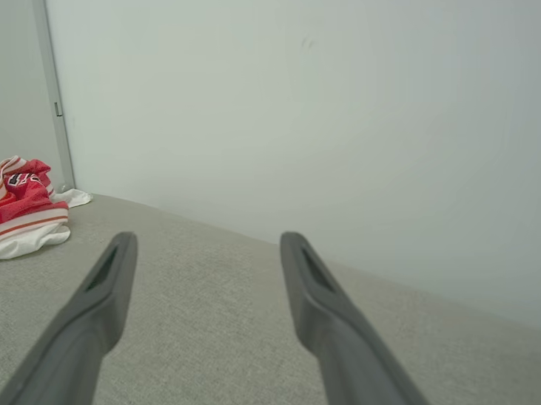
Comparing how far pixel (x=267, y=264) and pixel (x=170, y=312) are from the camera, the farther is pixel (x=267, y=264).
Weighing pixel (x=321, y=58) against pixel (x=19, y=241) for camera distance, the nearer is pixel (x=19, y=241).
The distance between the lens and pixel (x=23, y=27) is 742 mm.
